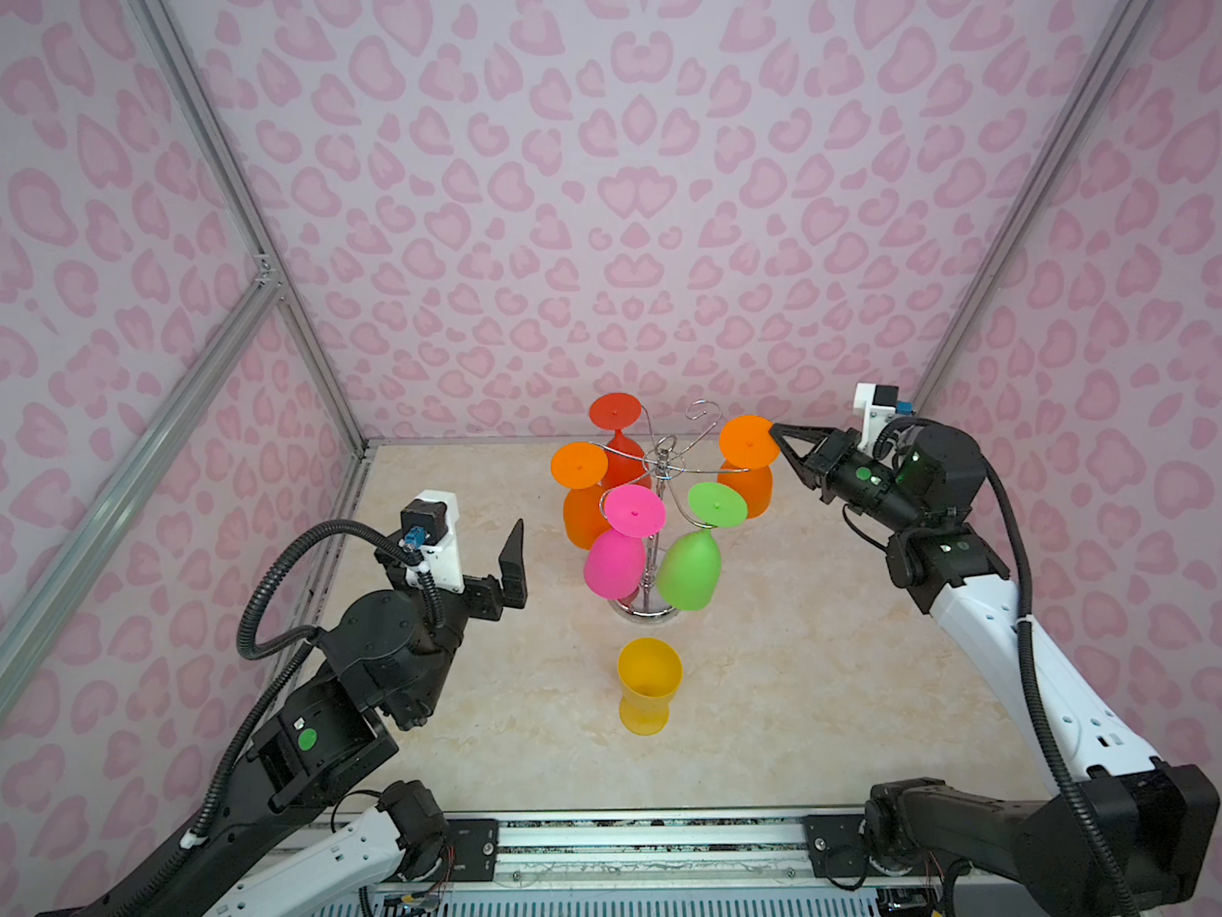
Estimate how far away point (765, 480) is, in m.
0.814
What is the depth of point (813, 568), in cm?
102.9
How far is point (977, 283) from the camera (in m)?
0.980
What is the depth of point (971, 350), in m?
1.051
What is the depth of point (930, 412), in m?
1.185
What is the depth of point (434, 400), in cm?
118.5
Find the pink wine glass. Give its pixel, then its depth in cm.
(635, 513), 68.9 cm
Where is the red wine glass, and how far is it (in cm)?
(617, 412), 81.5 cm
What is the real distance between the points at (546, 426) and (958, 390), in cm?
81.7
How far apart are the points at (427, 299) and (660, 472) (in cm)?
55.7
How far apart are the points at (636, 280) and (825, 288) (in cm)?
33.6
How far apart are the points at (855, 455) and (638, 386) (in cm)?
58.5
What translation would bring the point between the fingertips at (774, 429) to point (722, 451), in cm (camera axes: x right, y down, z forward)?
-6.6, 2.8, -0.7
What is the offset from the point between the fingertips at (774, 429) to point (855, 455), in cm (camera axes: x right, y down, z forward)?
7.1, 3.7, -7.0
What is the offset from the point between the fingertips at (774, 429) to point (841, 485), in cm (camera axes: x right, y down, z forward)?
5.5, 7.1, -7.0
